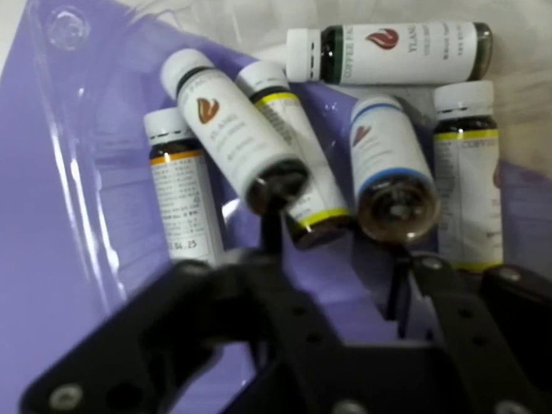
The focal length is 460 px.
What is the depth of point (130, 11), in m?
0.21
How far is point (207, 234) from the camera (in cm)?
19.5
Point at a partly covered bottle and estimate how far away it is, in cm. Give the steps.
Location: (432, 52)
Endpoints: (287, 53), (491, 53)
Span in the image = 491 - 287 = 204 px
Physical span ~ 7.9 cm
Depth = focal length * physical span / span in the image = 460 * 7.9 / 204 = 17.8 cm
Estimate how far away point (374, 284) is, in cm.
15.8
